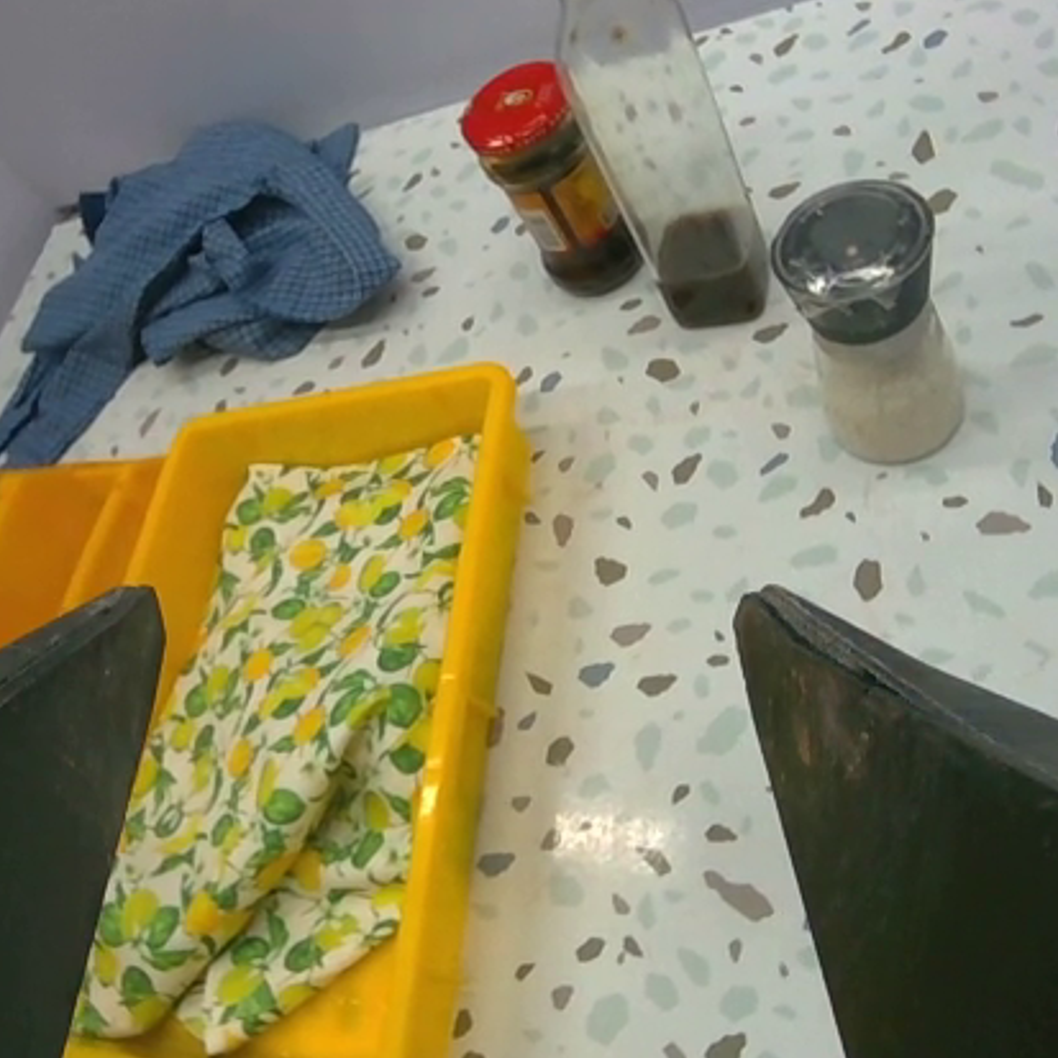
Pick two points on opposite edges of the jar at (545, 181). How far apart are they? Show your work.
Real size ~ 14.2 cm
Edges: (498, 77), (597, 294)
Apparent size = sqrt((597 - 498)**2 + (294 - 77)**2) = 239 px
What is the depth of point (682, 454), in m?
0.546
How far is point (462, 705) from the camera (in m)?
0.464
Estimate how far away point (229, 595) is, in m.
0.638
